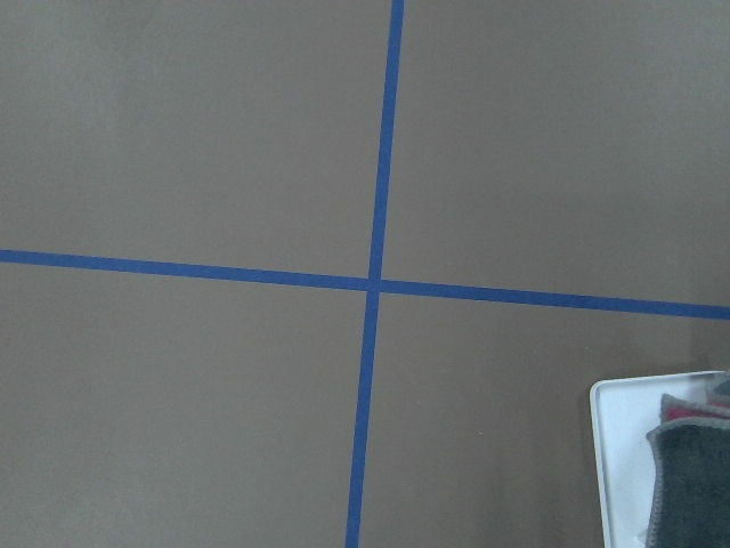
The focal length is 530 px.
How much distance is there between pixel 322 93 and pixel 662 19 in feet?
0.906

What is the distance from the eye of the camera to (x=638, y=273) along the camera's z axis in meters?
0.406

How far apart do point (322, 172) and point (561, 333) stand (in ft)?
0.730

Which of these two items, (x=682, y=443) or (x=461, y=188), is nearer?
(x=682, y=443)

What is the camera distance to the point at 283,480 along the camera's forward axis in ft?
1.311

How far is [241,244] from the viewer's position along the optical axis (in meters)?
0.414

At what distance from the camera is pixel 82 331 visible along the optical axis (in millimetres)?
410

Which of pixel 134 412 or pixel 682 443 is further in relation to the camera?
pixel 134 412

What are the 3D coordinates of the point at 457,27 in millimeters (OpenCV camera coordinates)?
(74, -198, 422)

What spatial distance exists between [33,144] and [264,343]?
9.62 inches

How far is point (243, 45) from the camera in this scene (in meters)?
0.425

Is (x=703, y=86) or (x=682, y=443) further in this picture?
(x=703, y=86)

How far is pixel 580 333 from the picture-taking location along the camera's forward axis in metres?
0.404

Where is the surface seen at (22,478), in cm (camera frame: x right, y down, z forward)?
(-26.2, 15.4, 40.2)

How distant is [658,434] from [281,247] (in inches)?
11.22

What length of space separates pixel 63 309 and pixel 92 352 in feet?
0.134

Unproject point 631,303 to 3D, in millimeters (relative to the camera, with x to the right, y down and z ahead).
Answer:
(203, 20, 405)

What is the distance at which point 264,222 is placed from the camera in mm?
415

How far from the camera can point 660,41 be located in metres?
0.418

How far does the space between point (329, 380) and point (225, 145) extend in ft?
0.661

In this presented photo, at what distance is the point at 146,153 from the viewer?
1.378 ft
